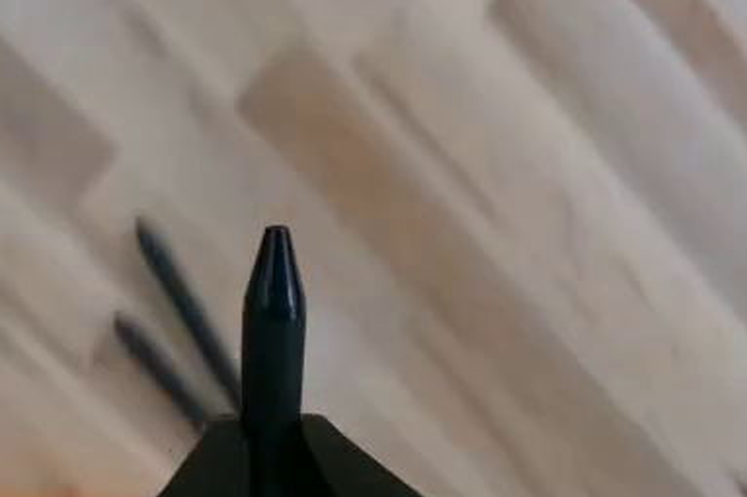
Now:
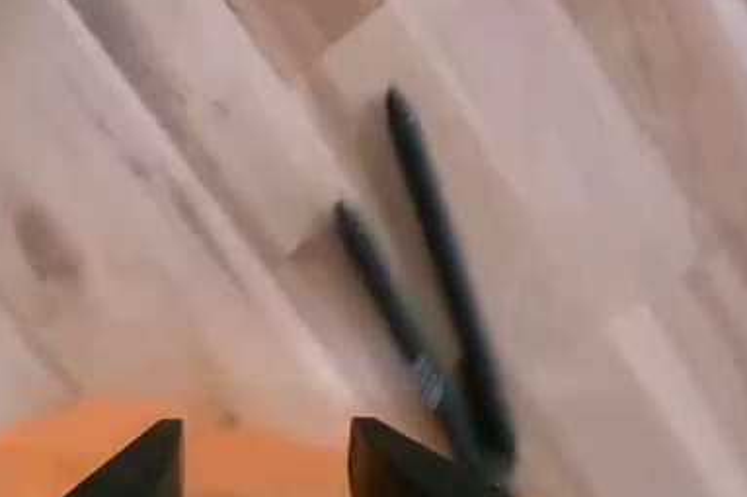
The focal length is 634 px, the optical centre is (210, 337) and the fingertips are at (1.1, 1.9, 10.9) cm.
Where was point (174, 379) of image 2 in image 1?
[20, 473]
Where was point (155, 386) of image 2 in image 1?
[5, 482]
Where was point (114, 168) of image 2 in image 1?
out of view
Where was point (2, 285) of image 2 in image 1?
out of view
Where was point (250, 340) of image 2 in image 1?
[72, 431]
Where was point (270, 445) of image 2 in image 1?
out of view
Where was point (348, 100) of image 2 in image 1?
[107, 233]
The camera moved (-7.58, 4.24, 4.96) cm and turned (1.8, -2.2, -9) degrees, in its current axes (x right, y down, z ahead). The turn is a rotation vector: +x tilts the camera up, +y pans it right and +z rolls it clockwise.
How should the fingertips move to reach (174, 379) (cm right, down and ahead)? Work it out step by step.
Match in image 1: (20, 473)
Lens distortion: small
Corrected for the turn = (20, 473) rotated by (-1.8, 2.2, 9) degrees = (25, 463)
Disparity in x = 25 - 174 = -149 px
Pixels from centre = 25 - 210 = -185 px
Depth = (focal length * move right - pixels from centre * move ahead) / disparity = (634 * (-7.58) - (-185) * 4.96) / (-149) = (-4805.72 - (-917.6)) / (-149) = -3888.12 / (-149) = 26.1 cm
Right of the camera = (x - centre x) * depth / focal length = (174 - 210) * 26.1 / 634 = -1.5 cm
Down from the camera = (y - centre y) * depth / focal length = (379 - 337) * 26.1 / 634 = 1.7 cm
Offset = (right, down, depth) - fingertips = (-1.5, 1.7, 26.1) - (1.1, 1.9, 10.9) = (-2.6, -0.2, 15.2) cm
Between the fingers? no
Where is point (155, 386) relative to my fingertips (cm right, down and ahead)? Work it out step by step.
Match in image 1: (5, 482)
Lens distortion: small
Corrected for the turn = (5, 482) rotated by (-1.8, 2.2, 9) degrees = (9, 469)
Disparity in x = 9 - 155 = -146 px
Pixels from centre = 9 - 210 = -201 px
Depth = (focal length * move right - pixels from centre * move ahead) / disparity = (634 * (-7.58) - (-201) * 4.96) / (-146) = (-4805.72 - (-996.96)) / (-146) = -3808.76 / (-146) = 26.1 cm
Right of the camera = (x - centre x) * depth / focal length = (155 - 210) * 26.1 / 634 = -2.3 cm
Down from the camera = (y - centre y) * depth / focal length = (386 - 337) * 26.1 / 634 = 2.0 cm
Offset = (right, down, depth) - fingertips = (-2.3, 2.0, 26.1) - (1.1, 1.9, 10.9) = (-3.4, 0.1, 15.2) cm
Between the fingers? no
